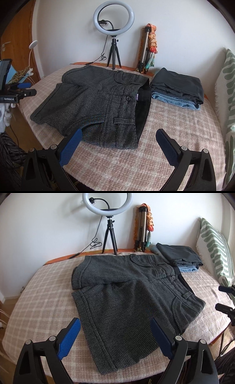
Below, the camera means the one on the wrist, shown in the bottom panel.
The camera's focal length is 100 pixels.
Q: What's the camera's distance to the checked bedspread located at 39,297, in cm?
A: Roughly 28.4 centimetres.
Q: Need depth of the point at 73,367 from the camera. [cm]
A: Looks like 13.4 centimetres.
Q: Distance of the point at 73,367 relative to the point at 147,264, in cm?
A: About 45.1 centimetres.
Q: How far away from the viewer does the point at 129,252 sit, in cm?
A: Its depth is about 54.7 centimetres.
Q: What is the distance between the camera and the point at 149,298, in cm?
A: About 23.5 centimetres.
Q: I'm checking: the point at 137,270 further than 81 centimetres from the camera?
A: No
